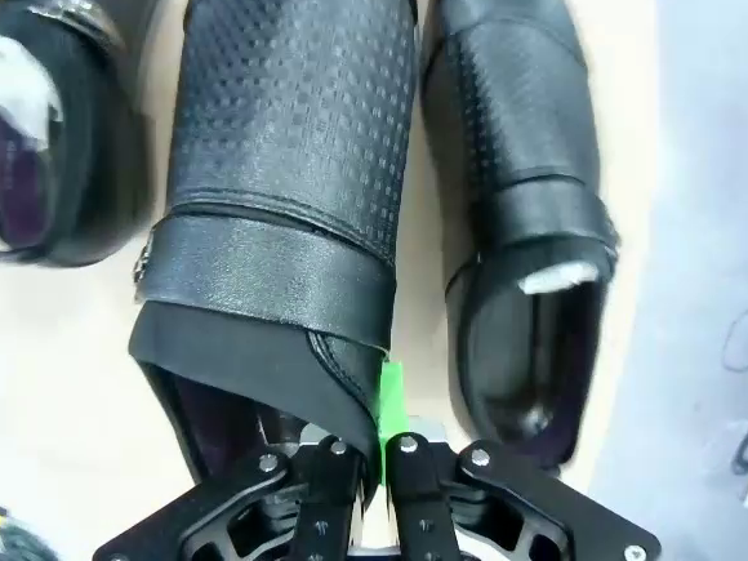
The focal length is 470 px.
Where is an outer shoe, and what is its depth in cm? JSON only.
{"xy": [268, 280], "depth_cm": 9.7}
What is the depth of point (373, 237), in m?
0.115
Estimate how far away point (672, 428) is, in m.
1.317
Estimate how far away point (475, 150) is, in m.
0.185
